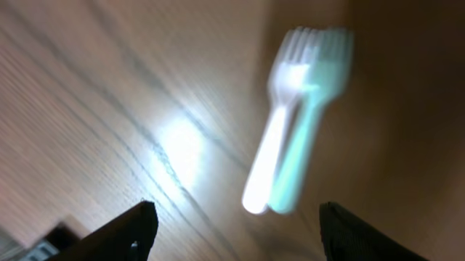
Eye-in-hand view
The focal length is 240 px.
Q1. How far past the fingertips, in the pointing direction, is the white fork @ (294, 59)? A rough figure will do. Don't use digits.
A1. One hundred fifteen millimetres

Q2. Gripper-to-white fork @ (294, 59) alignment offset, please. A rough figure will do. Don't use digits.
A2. Right: forty-six millimetres / up: forty-two millimetres

